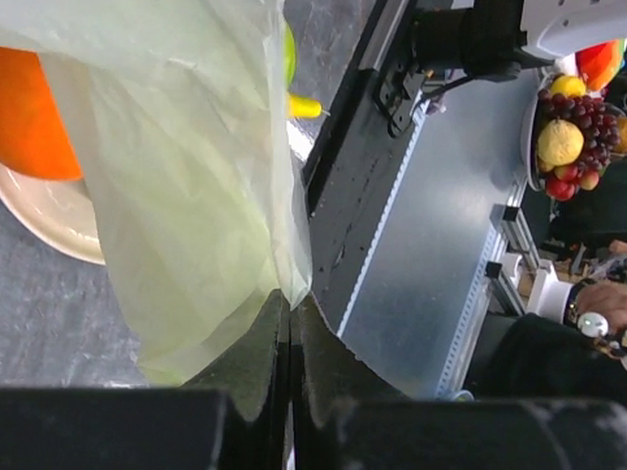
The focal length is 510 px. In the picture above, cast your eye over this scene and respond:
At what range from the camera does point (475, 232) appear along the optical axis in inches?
33.28

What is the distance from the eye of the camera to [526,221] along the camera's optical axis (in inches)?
38.23

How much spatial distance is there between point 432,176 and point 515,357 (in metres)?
0.501

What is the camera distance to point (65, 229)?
285mm

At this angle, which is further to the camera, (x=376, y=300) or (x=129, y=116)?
(x=376, y=300)

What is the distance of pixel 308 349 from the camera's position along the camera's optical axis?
99 millimetres

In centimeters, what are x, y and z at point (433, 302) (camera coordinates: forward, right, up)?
(75.2, 17.5, -9.9)

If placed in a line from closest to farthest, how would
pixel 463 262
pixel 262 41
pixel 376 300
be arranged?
1. pixel 262 41
2. pixel 376 300
3. pixel 463 262

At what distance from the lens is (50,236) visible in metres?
0.277

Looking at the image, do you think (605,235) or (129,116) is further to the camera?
(605,235)

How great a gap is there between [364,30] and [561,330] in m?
0.745

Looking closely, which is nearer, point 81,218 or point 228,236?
point 228,236

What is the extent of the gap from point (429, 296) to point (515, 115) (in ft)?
1.269

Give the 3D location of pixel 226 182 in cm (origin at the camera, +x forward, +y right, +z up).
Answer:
(14.8, -2.5, 1.5)

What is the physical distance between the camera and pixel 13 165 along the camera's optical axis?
21.8 centimetres

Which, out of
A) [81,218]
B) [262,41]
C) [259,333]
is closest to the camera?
[259,333]

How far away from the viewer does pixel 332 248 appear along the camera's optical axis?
0.520m

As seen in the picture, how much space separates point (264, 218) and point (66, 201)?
0.618 ft

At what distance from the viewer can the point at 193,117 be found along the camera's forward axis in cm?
15.0

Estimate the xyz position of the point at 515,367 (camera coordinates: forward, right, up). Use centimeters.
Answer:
(98.3, 38.6, -25.4)

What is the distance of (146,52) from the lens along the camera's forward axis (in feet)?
0.490

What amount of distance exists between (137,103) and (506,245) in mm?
941
